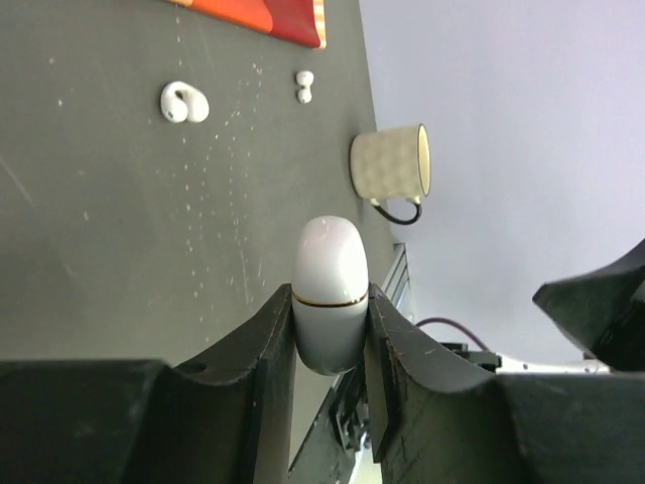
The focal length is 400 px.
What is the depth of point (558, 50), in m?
0.54
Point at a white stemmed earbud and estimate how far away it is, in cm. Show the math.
Position in the image: (184, 103)
Endpoints: (160, 101), (207, 101)
Size in pixels = 207 - 160 = 47 px
Real size ≈ 2.6 cm
Depth = focal length * real size / size in pixels = 400 * 2.6 / 47 = 22.1 cm
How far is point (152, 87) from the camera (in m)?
0.21
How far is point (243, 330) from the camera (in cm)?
9.9
